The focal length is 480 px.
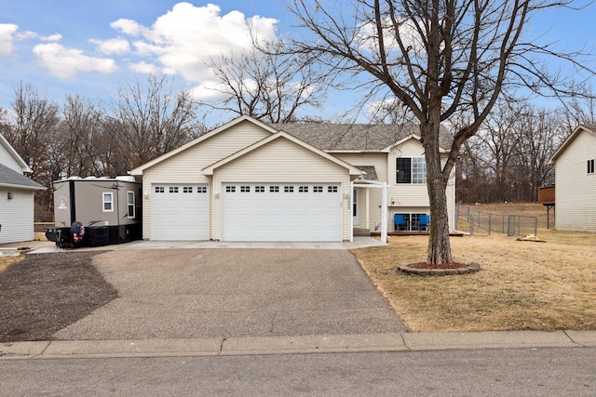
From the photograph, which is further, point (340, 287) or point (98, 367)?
point (340, 287)

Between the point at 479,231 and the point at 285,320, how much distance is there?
76.8 ft

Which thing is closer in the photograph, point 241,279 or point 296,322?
point 296,322

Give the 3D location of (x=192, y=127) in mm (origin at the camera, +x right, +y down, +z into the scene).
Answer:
(-8931, -5980, 40781)

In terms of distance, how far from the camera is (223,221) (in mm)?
19094

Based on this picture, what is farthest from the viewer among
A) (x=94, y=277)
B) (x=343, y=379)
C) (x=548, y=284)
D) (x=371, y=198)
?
(x=371, y=198)

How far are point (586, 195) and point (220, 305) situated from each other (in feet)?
90.9

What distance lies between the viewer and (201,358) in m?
5.87

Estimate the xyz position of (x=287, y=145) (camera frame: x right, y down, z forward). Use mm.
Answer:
(-425, -2105, 19141)

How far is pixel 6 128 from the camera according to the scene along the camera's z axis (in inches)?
1658

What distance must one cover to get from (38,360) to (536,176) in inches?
2238

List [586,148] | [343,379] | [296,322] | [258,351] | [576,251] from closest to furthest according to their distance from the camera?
1. [343,379]
2. [258,351]
3. [296,322]
4. [576,251]
5. [586,148]

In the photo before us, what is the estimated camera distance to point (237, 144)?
20875 millimetres

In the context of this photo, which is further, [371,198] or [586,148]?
[586,148]

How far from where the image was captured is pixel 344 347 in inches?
245

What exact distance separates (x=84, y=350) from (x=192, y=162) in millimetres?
14430

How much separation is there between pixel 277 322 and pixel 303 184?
12.0 meters

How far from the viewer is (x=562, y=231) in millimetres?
30344

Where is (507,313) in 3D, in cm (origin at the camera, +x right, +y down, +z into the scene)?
(321, 176, 737)

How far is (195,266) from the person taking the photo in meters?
12.8

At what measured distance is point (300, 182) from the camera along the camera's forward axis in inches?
749

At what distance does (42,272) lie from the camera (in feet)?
39.1

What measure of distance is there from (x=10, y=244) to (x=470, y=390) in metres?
20.7
